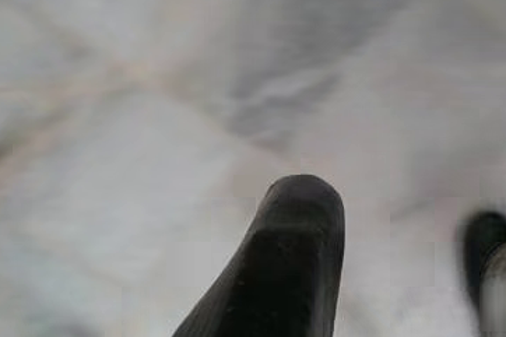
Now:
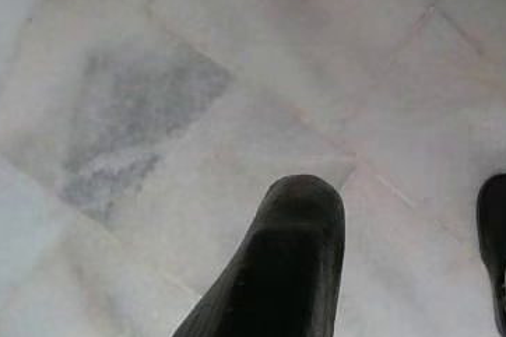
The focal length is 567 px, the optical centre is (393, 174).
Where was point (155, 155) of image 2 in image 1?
[332, 76]
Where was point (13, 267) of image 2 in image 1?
[179, 208]
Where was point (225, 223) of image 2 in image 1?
[413, 142]
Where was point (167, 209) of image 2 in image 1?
[347, 132]
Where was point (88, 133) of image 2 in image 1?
[258, 57]
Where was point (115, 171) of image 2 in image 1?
[289, 95]
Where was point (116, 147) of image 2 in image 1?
[289, 70]
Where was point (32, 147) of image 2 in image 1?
[196, 76]
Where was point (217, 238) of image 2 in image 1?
[404, 159]
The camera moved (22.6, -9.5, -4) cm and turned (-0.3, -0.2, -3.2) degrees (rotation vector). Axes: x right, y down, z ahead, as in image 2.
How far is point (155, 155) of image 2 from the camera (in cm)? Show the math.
Match in image 1: (332, 76)
Lens distortion: small
Corrected for the turn = (332, 76) rotated by (0.3, 0.2, 3.2) degrees = (340, 70)
Disparity in x = 340 - 155 = 185 px
Pixels from centre = 340 - 393 = -53 px
Depth = (focal length * move right - pixels from centre * move ahead) / disparity = (567 * 22.6 - (-53) * (-4)) / 185 = (12814.2 - 212) / 185 = 12602.2 / 185 = 68.1 cm
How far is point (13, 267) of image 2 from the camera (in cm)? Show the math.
Match in image 1: (179, 208)
Lens distortion: small
Corrected for the turn = (179, 208) rotated by (0.3, 0.2, 3.2) degrees = (180, 193)
Disparity in x = 180 - 13 = 167 px
Pixels from centre = 180 - 393 = -213 px
Depth = (focal length * move right - pixels from centre * move ahead) / disparity = (567 * 22.6 - (-213) * (-4)) / 167 = (12814.2 - 852) / 167 = 11962.2 / 167 = 71.6 cm
